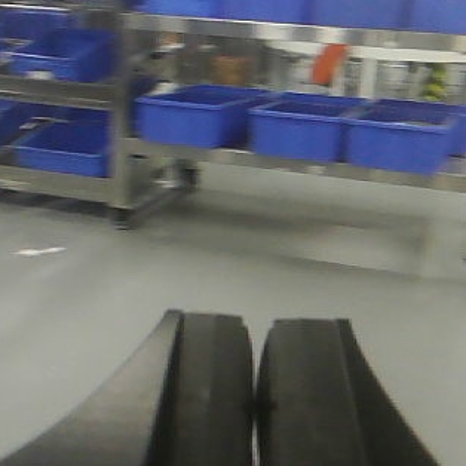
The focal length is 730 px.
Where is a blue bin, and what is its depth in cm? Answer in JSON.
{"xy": [302, 126], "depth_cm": 275.2}
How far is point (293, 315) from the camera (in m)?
2.290
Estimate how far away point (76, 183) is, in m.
3.265
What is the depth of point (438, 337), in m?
2.180
